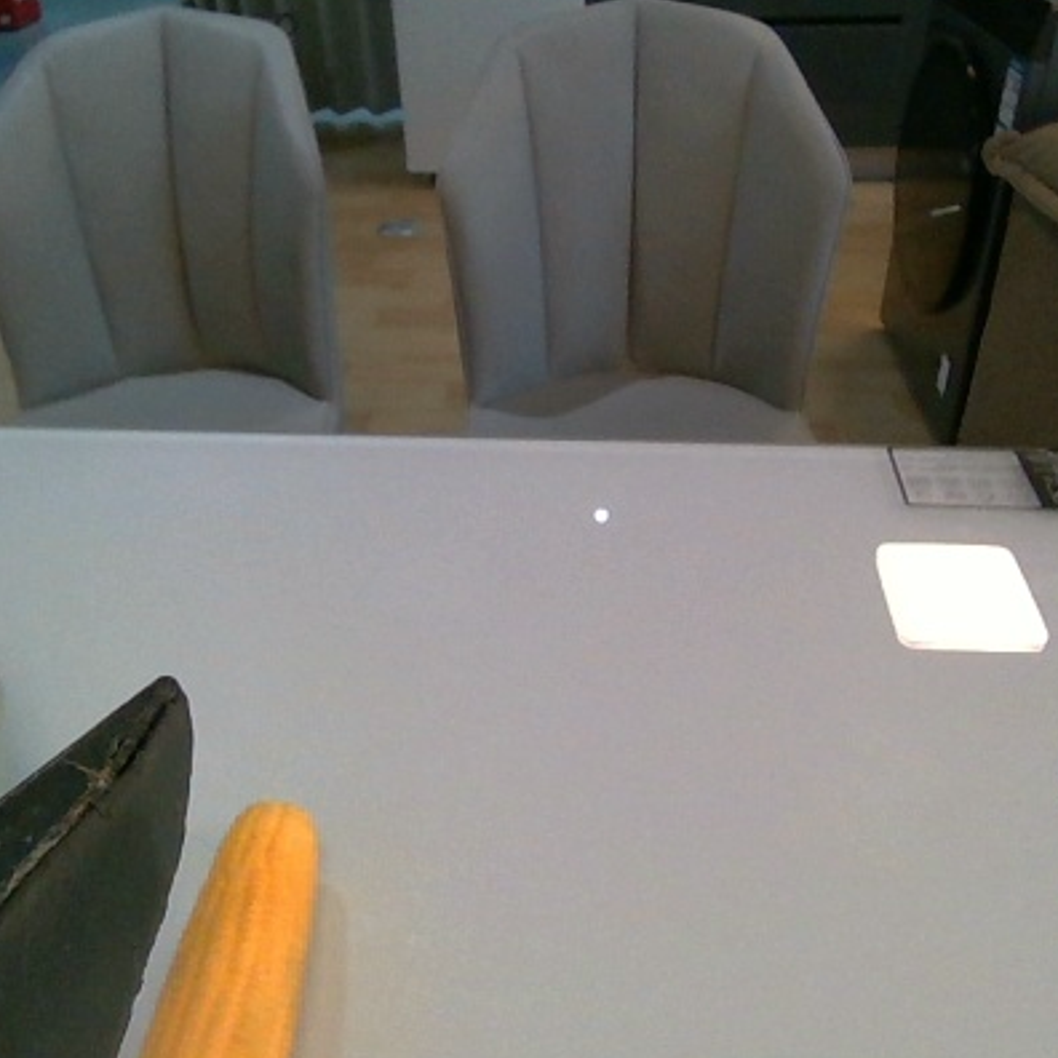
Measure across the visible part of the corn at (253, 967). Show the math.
Actual size ≈ 5.0 cm
Endpoints: (176, 951), (307, 979)
Apparent size = √((307 − 176)² + (979 − 951)²) = 134 px
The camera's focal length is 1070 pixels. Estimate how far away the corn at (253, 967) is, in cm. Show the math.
Depth = focal length × actual size / apparent size = 1070 × 5.0 / 134 = 39.9 cm
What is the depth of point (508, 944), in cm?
44.6
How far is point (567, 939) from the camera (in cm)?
45.1
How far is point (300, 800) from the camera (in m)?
0.511
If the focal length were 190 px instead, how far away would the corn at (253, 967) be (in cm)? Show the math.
Depth = focal length × actual size / apparent size = 190 × 5.0 / 134 = 7.1 cm
